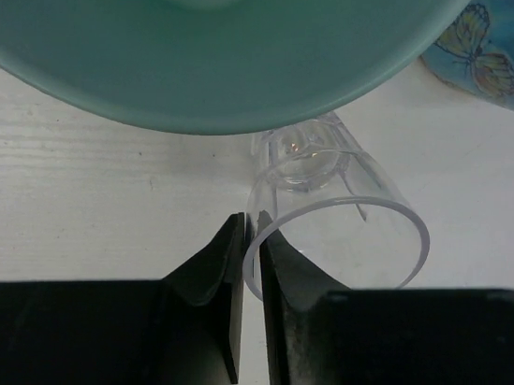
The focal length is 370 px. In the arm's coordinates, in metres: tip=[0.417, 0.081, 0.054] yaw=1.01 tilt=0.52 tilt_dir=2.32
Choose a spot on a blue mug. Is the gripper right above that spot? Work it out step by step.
Blue mug: at (499, 43)
Spot straight below the gripper: (250, 213)
Error right in the image ≈ 0.080 m
Error up in the image ≈ 0.066 m
Image right, in the arm's axes = (cos(yaw), sin(yaw)) = (cos(1.01), sin(1.01)) = (0.532, 0.847)
Image up, in the arm's axes = (-sin(yaw), cos(yaw)) = (-0.847, 0.532)
Move = error right * image right + error up * image up = 0.080 * (0.532, 0.847) + 0.066 * (-0.847, 0.532) = (-0.013, 0.103) m
Target = tip + move = (0.417, 0.081) + (-0.013, 0.103) = (0.404, 0.184) m
Length of the move = sqrt((-0.013)^2 + 0.103^2) = 0.104 m
Lined up (within 0.02 m)? 0.104 >= 0.02, so no
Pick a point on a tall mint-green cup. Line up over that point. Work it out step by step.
Tall mint-green cup: at (219, 43)
Spot straight below the gripper: (250, 213)
Error right in the image ≈ -0.012 m
Error up in the image ≈ 0.066 m
Image right, in the arm's axes = (cos(yaw), sin(yaw)) = (cos(1.01), sin(1.01)) = (0.532, 0.847)
Image up, in the arm's axes = (-sin(yaw), cos(yaw)) = (-0.847, 0.532)
Move = error right * image right + error up * image up = -0.012 * (0.532, 0.847) + 0.066 * (-0.847, 0.532) = (-0.062, 0.025) m
Target = tip + move = (0.417, 0.081) + (-0.062, 0.025) = (0.355, 0.106) m
Length of the move = sqrt((-0.062)^2 + 0.025^2) = 0.067 m
Lined up before moving (within 0.02 m)? 0.067 >= 0.02, so no
